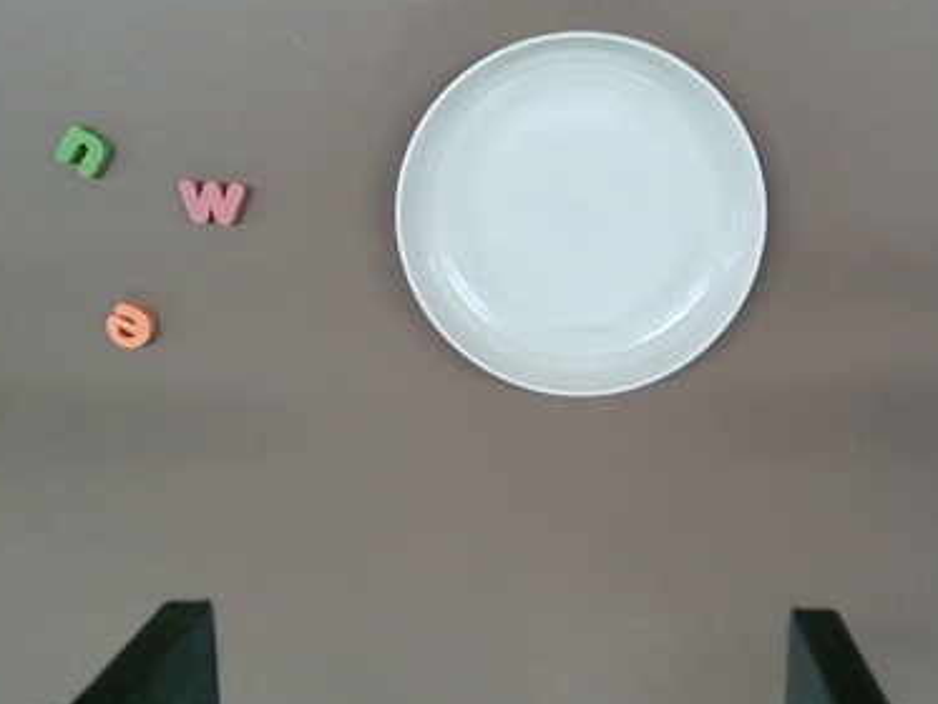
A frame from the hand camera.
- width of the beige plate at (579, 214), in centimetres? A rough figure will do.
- 20 centimetres
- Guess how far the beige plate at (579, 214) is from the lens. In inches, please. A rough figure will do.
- 21 inches
